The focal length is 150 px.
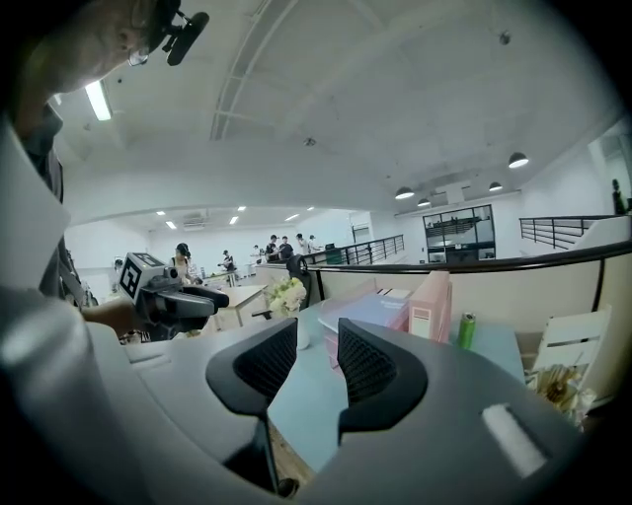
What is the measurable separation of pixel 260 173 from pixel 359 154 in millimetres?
2471

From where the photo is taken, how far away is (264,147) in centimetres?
261.0

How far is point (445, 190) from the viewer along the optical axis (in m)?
4.44

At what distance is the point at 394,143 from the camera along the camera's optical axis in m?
2.95

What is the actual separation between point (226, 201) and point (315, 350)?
107.29 inches

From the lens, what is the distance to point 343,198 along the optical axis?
3.89 metres

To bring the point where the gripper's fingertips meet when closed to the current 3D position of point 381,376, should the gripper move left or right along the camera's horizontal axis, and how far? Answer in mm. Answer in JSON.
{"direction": "right", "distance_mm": 39}

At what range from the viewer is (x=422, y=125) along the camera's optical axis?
90.52 inches

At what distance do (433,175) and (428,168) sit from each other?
61.9 centimetres

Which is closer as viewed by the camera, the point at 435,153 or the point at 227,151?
the point at 227,151

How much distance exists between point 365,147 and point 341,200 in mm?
1480

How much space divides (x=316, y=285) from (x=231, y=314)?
950mm

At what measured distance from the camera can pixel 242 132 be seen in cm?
218.3

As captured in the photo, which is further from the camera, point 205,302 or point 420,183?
point 420,183

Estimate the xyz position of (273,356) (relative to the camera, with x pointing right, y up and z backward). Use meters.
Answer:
(-0.026, -0.064, -0.073)

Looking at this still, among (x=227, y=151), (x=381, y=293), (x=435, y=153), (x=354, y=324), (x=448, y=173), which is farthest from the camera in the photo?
(x=448, y=173)

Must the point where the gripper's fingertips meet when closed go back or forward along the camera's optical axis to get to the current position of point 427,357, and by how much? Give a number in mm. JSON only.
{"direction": "back", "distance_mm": 58}

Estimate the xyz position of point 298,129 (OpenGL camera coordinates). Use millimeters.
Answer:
(-365, 2276, -2446)

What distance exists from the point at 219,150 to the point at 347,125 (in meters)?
2.48

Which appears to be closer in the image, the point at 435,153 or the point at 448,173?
the point at 435,153

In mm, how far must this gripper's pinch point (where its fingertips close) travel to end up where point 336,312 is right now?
407

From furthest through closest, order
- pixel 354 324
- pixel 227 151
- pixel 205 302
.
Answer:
pixel 227 151 → pixel 205 302 → pixel 354 324

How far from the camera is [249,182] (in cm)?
257.9

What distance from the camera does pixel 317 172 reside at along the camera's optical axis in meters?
3.34

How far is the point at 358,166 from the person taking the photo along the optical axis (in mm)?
3834

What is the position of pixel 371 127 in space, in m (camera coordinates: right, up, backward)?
(1.122, 2.473, -2.506)

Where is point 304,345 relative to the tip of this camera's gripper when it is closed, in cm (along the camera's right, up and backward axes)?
(-5.2, -40.2, -50.5)
